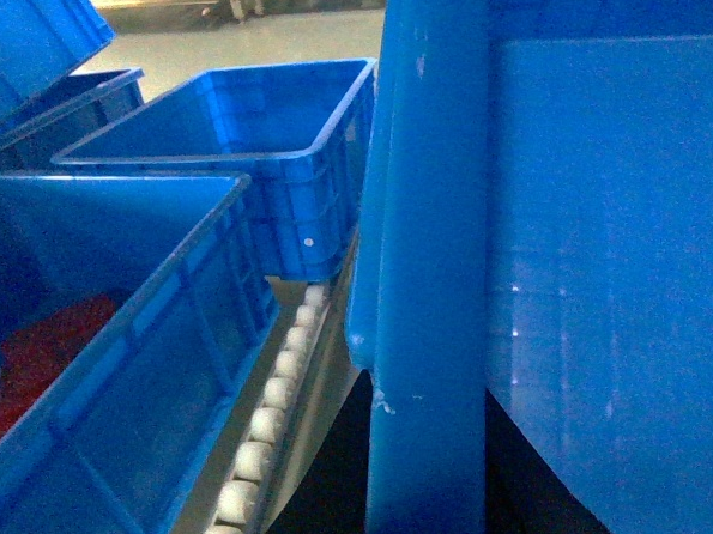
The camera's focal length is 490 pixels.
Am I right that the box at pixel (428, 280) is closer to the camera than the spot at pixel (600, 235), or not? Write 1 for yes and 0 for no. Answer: 1
